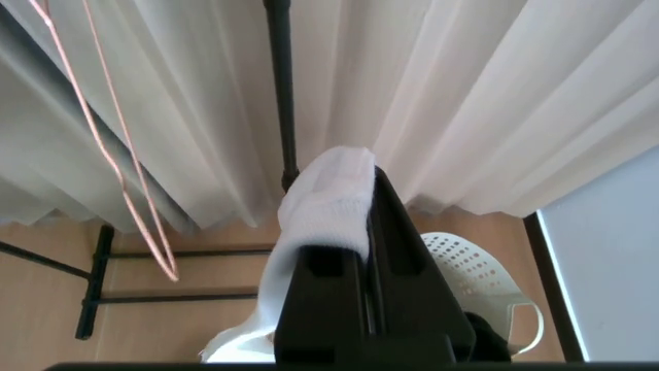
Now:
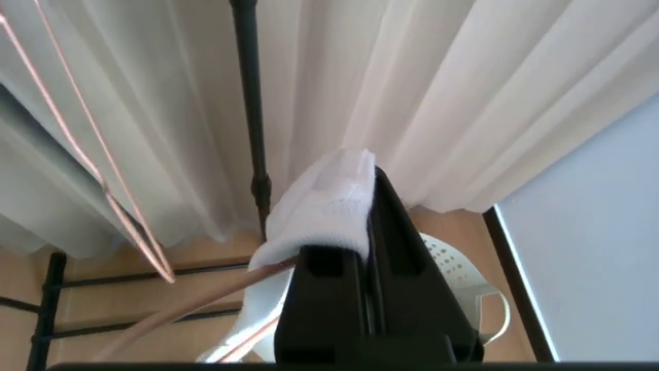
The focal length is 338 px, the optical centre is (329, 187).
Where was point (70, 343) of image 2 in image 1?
[114, 309]
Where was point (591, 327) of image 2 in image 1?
[637, 351]
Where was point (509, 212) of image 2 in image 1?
[551, 219]
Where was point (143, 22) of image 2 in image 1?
[187, 15]
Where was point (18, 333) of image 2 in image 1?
[71, 295]
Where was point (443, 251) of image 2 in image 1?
[476, 255]
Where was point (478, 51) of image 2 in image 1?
[529, 49]
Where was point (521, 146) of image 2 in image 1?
[571, 151]
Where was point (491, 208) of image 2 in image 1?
[533, 214]
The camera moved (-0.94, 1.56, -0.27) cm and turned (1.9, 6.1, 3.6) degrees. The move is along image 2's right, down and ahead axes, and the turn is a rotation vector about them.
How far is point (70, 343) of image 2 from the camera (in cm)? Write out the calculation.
Match in image 1: (114, 309)
Lens distortion: small
Corrected for the turn = (114, 309) rotated by (-1.9, -6.1, -3.6) degrees = (66, 348)
Shift in y = 348 - 343 = 5 px, too small to triangulate
Estimated depth ~ 109.9 cm
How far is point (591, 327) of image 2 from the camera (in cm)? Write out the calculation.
Match in image 1: (637, 351)
Lens distortion: small
Corrected for the turn = (637, 351) rotated by (-1.9, -6.1, -3.6) degrees = (590, 333)
Shift in y = 333 - 327 = 6 px, too small to triangulate
Estimated depth ~ 107.2 cm
